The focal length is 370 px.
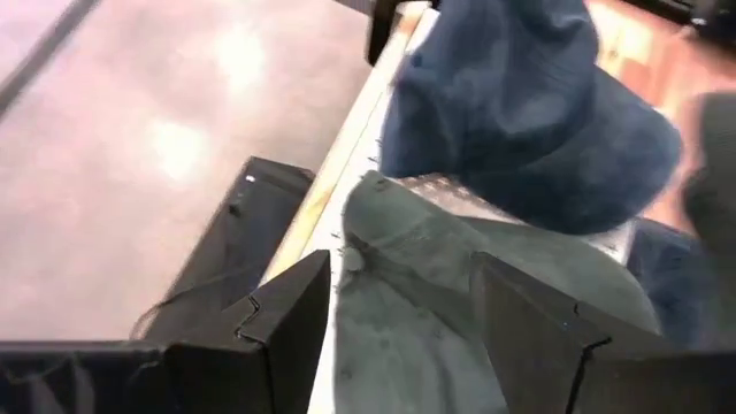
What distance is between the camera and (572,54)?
24.1 cm

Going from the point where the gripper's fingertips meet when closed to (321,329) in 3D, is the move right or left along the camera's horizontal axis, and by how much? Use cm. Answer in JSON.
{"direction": "left", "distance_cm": 2.2}

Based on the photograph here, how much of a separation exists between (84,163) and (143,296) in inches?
20.00

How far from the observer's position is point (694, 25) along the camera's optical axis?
49.6cm

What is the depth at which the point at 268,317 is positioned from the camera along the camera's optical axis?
0.07 meters

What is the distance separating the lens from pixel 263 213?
74.1cm

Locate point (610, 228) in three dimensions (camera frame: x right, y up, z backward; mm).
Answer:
(171, -13, -263)

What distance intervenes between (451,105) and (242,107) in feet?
4.21

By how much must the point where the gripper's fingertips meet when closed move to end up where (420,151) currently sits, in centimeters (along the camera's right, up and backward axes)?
(2.1, 5.6, -12.5)

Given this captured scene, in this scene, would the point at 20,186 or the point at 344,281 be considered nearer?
the point at 344,281

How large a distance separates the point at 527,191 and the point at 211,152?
1.25 m

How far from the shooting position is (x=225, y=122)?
4.369 feet

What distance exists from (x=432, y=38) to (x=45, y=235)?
145.4 cm

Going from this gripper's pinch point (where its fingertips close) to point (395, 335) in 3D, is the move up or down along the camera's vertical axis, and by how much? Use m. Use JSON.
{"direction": "down", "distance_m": 0.063}

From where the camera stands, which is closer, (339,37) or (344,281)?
(344,281)

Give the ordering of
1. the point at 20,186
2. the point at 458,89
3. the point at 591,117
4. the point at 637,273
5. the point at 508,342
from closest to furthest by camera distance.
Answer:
the point at 508,342
the point at 458,89
the point at 591,117
the point at 637,273
the point at 20,186

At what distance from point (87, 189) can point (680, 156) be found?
4.955 feet

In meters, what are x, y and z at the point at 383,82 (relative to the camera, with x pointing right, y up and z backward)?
(0.016, 0.154, -0.448)

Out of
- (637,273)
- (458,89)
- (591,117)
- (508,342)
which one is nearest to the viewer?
(508,342)

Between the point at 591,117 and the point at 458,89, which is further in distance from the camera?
the point at 591,117

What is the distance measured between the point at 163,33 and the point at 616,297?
1669mm

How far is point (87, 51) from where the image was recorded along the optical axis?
1361 mm

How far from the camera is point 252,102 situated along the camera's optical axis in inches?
53.60

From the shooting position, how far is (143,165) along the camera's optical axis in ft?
4.15

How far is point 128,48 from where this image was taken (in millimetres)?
1376

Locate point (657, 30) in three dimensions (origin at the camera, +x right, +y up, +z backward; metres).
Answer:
(0.395, 0.248, -0.508)

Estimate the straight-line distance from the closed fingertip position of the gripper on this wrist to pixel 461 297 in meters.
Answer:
0.13
